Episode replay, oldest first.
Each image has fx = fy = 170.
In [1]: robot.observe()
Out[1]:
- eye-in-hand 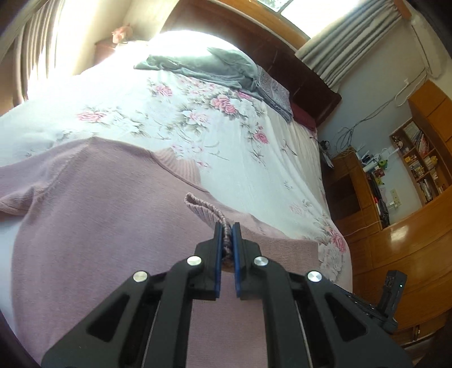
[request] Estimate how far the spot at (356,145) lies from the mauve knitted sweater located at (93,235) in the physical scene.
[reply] approximately 260.3 cm
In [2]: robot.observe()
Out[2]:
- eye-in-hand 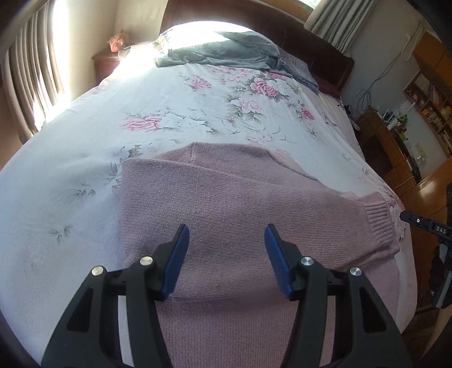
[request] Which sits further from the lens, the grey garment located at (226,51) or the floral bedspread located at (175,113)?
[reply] the grey garment
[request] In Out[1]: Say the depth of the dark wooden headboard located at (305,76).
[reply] approximately 125.0 cm
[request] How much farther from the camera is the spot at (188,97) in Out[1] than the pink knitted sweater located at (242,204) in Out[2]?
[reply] 54.3 cm
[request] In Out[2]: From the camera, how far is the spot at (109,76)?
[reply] approximately 47.0 cm
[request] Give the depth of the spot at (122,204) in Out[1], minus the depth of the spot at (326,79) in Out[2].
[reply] -105.2 cm
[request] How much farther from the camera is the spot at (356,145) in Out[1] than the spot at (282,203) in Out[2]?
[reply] 161.9 cm
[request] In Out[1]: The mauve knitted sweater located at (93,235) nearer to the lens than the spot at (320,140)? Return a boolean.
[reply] true
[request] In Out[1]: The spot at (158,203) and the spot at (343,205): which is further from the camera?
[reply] the spot at (343,205)
